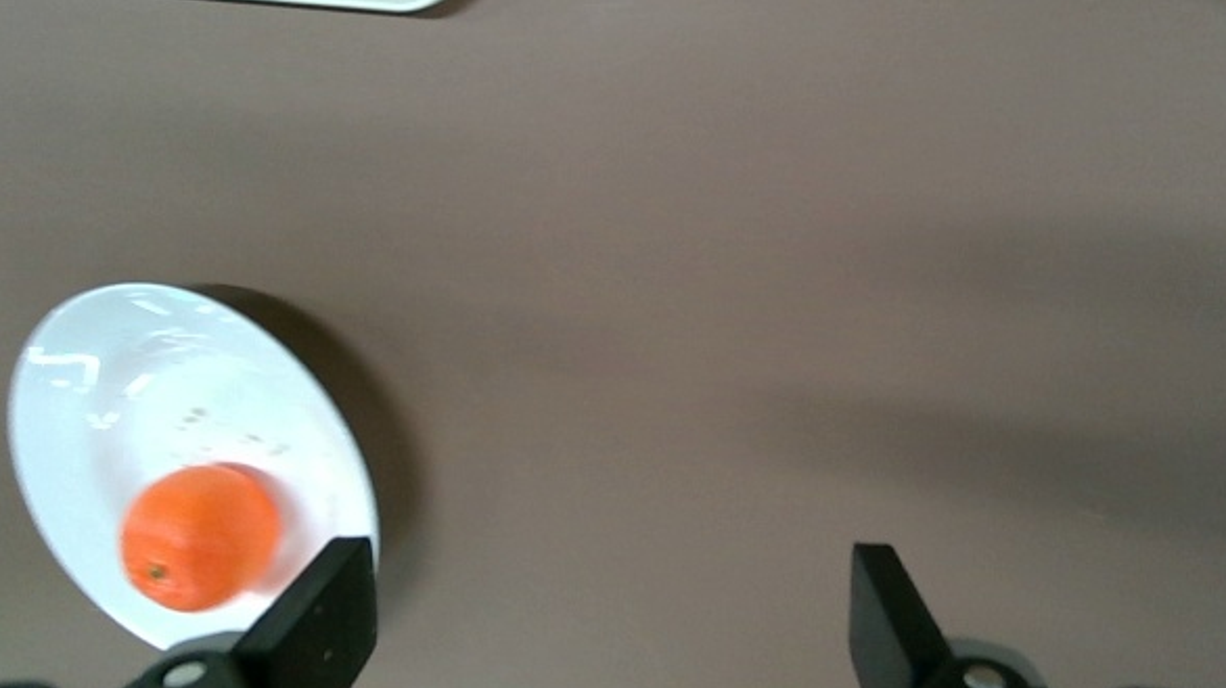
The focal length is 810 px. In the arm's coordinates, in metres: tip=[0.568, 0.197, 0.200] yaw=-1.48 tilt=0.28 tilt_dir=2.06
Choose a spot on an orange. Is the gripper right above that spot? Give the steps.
Orange: pixel (199, 534)
Where the gripper would land: (762, 299)
Error right in the image: about -0.276 m
Error up in the image: about -0.124 m
Image right, in the arm's axes = (cos(yaw), sin(yaw)) = (cos(-1.48), sin(-1.48)) = (0.091, -0.996)
Image up, in the arm's axes = (-sin(yaw), cos(yaw)) = (0.996, 0.091)
Move = error right * image right + error up * image up = -0.276 * (0.091, -0.996) + (-0.124) * (0.996, 0.091) = (-0.149, 0.264) m
Target = tip + move = (0.568, 0.197) + (-0.149, 0.264) = (0.419, 0.461) m
Distance to move = sqrt((-0.149)^2 + 0.264^2) = 0.303 m
Lined up (within 0.02 m)? 0.303 >= 0.02, so no
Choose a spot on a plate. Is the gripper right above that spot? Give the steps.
Plate: pixel (145, 379)
Where the gripper would land: (762, 299)
Error right in the image: about -0.345 m
Error up in the image: about -0.063 m
Image right, in the arm's axes = (cos(yaw), sin(yaw)) = (cos(-1.48), sin(-1.48)) = (0.091, -0.996)
Image up, in the arm's axes = (-sin(yaw), cos(yaw)) = (0.996, 0.091)
Move = error right * image right + error up * image up = -0.345 * (0.091, -0.996) + (-0.063) * (0.996, 0.091) = (-0.094, 0.338) m
Target = tip + move = (0.568, 0.197) + (-0.094, 0.338) = (0.474, 0.535) m
Distance to move = sqrt((-0.094)^2 + 0.338^2) = 0.351 m
Lined up (within 0.02 m)? 0.351 >= 0.02, so no
